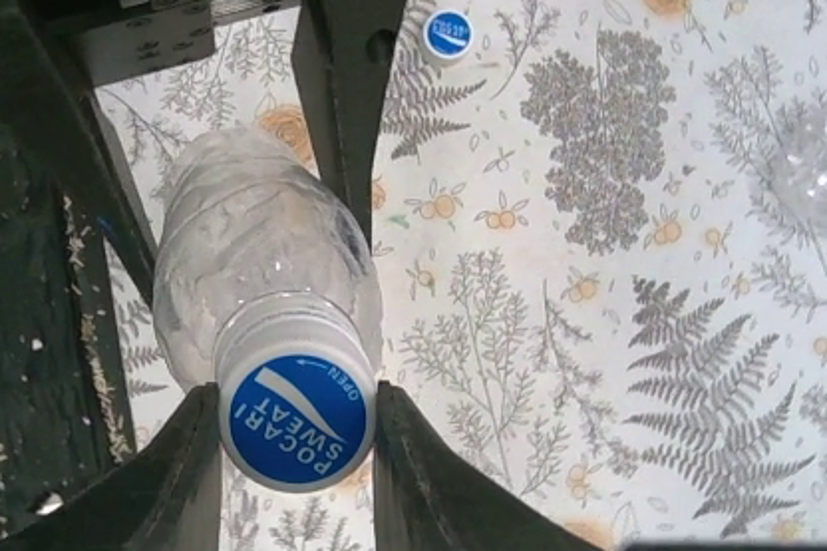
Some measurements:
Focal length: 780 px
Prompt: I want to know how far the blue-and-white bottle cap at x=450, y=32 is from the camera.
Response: That's 17.3 in.

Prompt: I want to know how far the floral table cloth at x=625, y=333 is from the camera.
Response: That's 17.6 in.

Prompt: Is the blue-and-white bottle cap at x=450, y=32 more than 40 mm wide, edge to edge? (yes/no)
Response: No.

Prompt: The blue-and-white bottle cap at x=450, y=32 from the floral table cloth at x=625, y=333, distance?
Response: Around 7.8 in.

